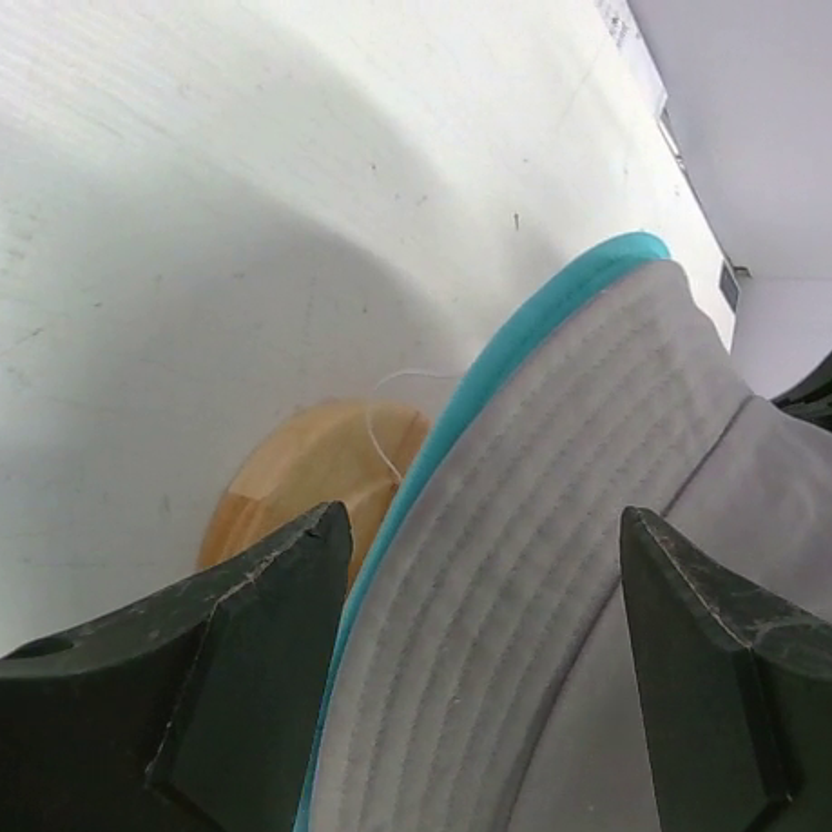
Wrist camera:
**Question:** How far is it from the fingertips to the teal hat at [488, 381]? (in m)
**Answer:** 0.043 m

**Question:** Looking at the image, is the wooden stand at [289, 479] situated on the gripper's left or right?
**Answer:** left

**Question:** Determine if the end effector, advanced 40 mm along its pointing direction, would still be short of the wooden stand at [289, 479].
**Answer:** yes

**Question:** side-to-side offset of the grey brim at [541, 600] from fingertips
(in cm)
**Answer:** right: 1.4 cm

